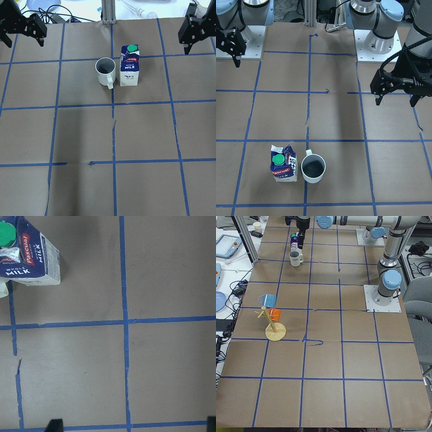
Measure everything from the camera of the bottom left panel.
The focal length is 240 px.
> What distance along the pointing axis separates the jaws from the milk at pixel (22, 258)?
17.6cm in the pointing direction.
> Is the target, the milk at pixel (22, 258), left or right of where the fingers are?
Easy: left.
